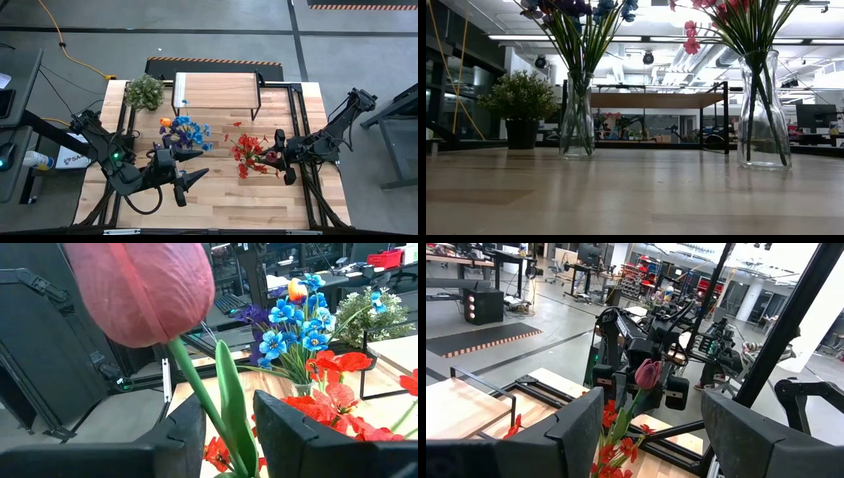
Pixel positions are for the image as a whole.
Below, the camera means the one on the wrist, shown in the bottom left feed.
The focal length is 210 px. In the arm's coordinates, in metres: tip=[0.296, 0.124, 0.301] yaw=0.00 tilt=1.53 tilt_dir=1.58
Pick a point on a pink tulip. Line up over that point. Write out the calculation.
Pink tulip: pixel (145, 288)
Going straight down, the gripper lands at: (233, 396)
Gap right in the image ≈ -0.018 m
Gap up in the image ≈ -0.017 m, ignoring height (the point only appears above the landing spot because of the viewpoint)
Image right, in the arm's axes = (cos(yaw), sin(yaw)) = (cos(0.00), sin(0.00)) = (1.000, 0.000)
Image up, in the arm's axes = (-sin(yaw), cos(yaw)) = (0.000, 1.000)
Move = gap right × image right + gap up × image up = -0.018 × (1.000, 0.000) + (-0.017) × (0.000, 1.000) = (-0.018, -0.017) m
New position = tip + move = (0.296, 0.124) + (-0.018, -0.017) = (0.278, 0.107) m
Distance to move = √((-0.018)² + (-0.017)²) = 0.025 m
Lined up to begin with (within 0.02 m)? 0.025 ≥ 0.02, so no
